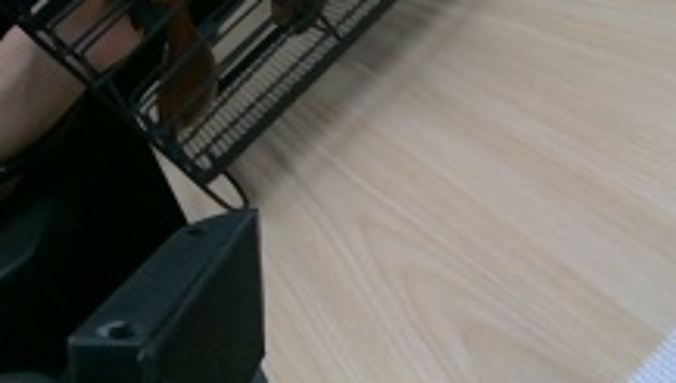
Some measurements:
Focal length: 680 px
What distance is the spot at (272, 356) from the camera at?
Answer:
~11 in
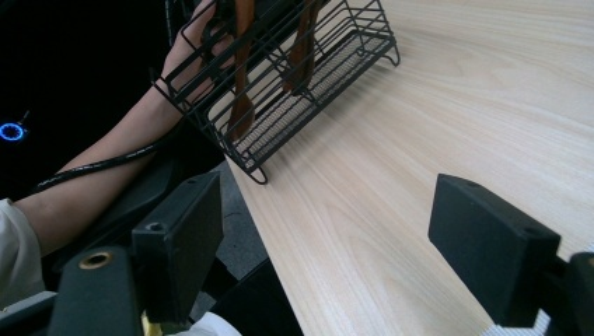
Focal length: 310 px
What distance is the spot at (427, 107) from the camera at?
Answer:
~11 in
